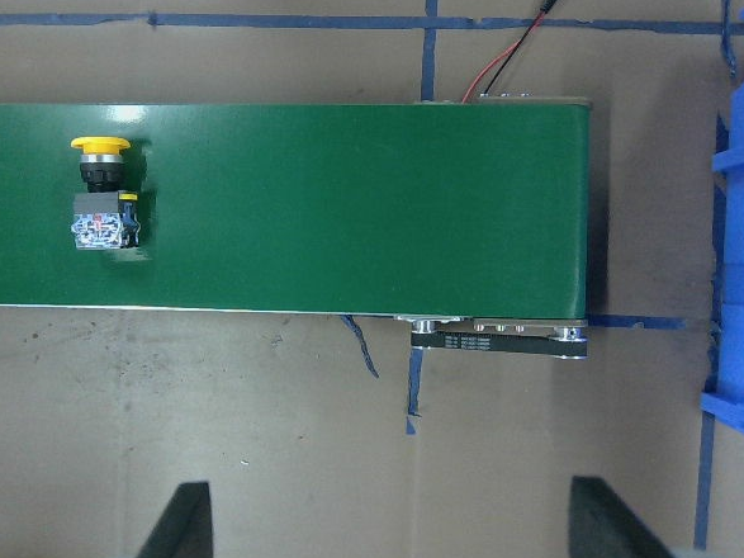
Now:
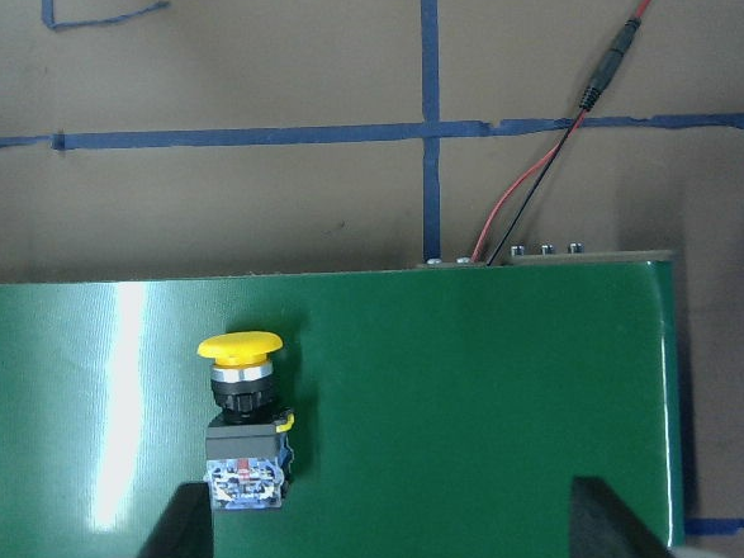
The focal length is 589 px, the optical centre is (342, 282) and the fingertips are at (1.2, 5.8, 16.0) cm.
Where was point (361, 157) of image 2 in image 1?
[378, 41]
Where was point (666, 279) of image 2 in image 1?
[585, 118]
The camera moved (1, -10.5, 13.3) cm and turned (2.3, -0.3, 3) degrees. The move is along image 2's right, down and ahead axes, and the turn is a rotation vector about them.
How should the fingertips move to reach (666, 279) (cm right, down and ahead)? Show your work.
Same point in image 1: (585, 118)
Lens distortion: small
With the camera's turn undone = (585, 118) rotated by (-2.3, 0.3, -3) degrees = (578, 130)
Parallax in y = 130 - 279 = -149 px
Pixels from centre = 130 - 282 = -152 px
Depth = (focal length × move down - pixels from centre × move ahead) / parallax = (589 × (-10.5) - (-152) × 13.3) / (-149) = (-6184.5 - (-2021.6)) / (-149) = -4162.9 / (-149) = 27.9 cm
Right of the camera = (x - centre x) × depth / focal length = (666 - 342) × 27.9 / 589 = 15.3 cm
Down from the camera = (y - centre y) × depth / focal length = (279 - 282) × 27.9 / 589 = -0.1 cm
From the fingertips = (right, down, depth) - fingertips = (15.3, -0.1, 27.9) - (1.2, 5.8, 16.0) = (14.1, -5.9, 11.9) cm
Between the fingers? no
